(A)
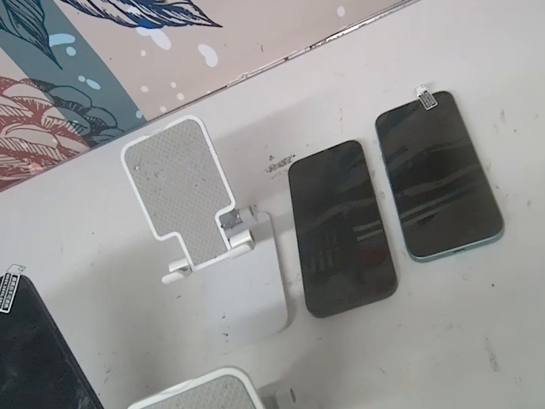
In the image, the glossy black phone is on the right.
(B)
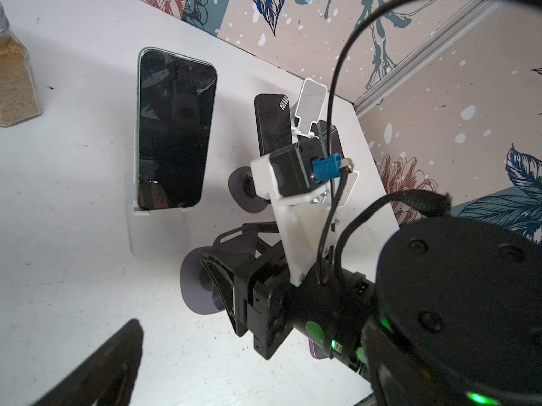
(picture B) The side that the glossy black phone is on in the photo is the left.
